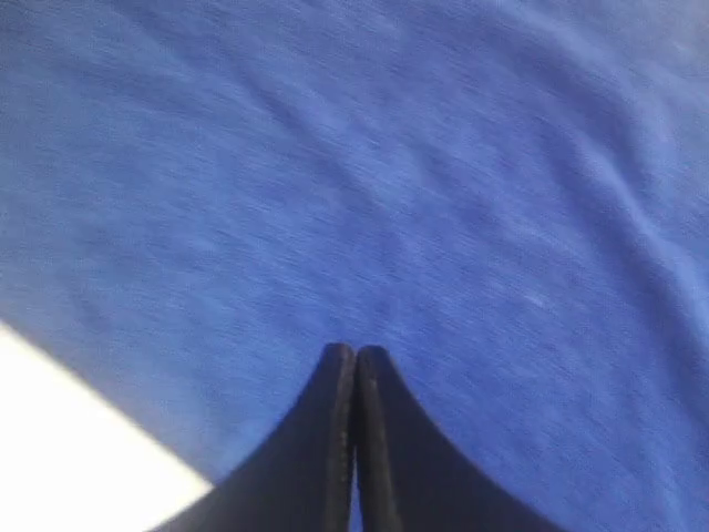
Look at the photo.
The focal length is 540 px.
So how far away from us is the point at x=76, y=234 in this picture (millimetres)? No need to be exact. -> 180 millimetres
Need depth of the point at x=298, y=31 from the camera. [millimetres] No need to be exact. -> 194 millimetres
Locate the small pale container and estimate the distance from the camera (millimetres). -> Not in the image
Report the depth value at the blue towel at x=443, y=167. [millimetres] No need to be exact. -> 205 millimetres
